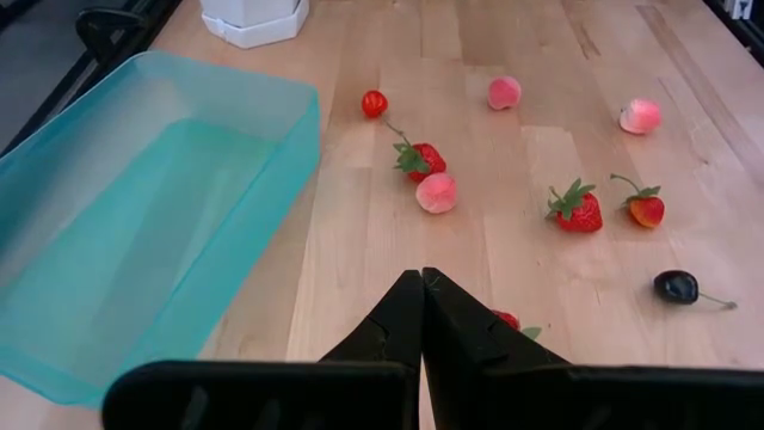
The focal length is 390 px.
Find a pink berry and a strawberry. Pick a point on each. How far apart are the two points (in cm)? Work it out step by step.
Pink berry: pixel (436, 190), depth ≈ 30.5 cm
Strawberry: pixel (574, 208), depth ≈ 29.0 cm
Difference across the image ≈ 10.3 cm
Depth difference = 30.5 - 29.0 = 1.5 cm
Distance = √(difference across the image² + depth difference²) = √(10.3² + 1.5²) = 10.4 cm
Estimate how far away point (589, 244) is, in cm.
30.0
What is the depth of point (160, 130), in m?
0.379
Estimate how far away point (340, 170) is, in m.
0.350
